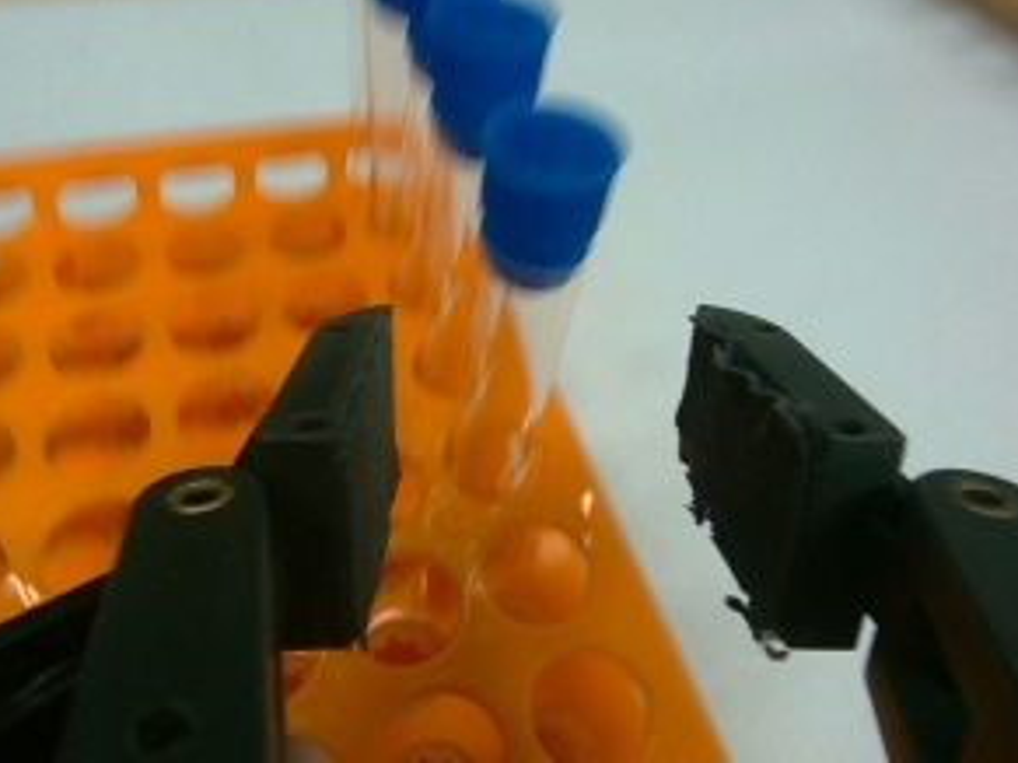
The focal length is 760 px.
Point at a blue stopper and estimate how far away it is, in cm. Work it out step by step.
Location: (557, 152)
Endpoints: (554, 110), (554, 285)
Apparent size = 285 - 110 = 175 px
True size ~ 2.1 cm
Distance = focal length * true size / apparent size = 760 * 2.1 / 175 = 9.1 cm
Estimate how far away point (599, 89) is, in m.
0.31
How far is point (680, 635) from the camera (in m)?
0.17
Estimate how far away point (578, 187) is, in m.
0.08
